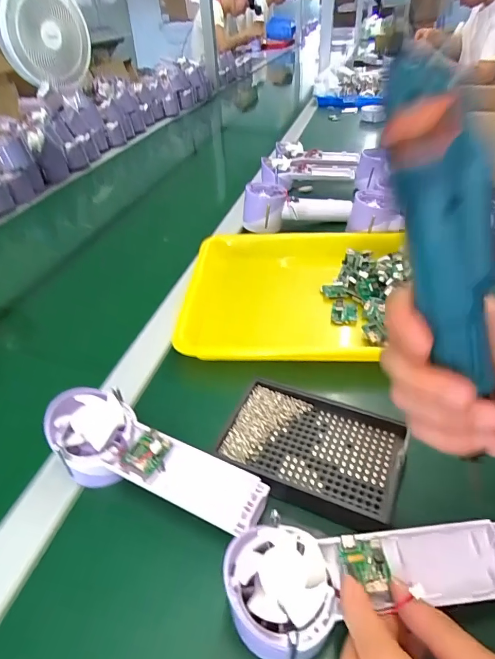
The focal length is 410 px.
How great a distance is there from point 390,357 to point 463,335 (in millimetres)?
37

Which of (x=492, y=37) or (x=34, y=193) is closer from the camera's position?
(x=34, y=193)

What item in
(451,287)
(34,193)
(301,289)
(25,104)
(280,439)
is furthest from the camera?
(25,104)

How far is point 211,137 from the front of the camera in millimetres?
1415

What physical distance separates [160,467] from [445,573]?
201 millimetres

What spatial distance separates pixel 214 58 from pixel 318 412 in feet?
4.925

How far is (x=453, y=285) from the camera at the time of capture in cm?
19.5

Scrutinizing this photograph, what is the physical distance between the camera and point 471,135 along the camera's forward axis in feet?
0.541

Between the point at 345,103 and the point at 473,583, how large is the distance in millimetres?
1306

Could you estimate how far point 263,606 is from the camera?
0.710 feet

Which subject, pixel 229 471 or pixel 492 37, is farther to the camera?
pixel 492 37

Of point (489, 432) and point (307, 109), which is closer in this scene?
point (489, 432)

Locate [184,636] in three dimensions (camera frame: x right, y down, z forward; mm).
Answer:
(-72, 353, 465)

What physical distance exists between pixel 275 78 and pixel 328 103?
1.551 metres

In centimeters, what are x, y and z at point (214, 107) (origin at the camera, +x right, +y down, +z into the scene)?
(-11.9, -79.7, 145.0)

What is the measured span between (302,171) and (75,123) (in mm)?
570

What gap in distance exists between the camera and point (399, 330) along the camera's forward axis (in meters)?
0.211

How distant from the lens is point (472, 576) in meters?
0.245

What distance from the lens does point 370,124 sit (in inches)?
43.17

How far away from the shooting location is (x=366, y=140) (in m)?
1.065

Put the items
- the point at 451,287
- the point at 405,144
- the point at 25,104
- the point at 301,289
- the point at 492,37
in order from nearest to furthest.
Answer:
the point at 405,144
the point at 451,287
the point at 301,289
the point at 25,104
the point at 492,37

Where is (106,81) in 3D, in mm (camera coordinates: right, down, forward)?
(-362, -635, 1038)

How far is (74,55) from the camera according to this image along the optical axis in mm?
1395
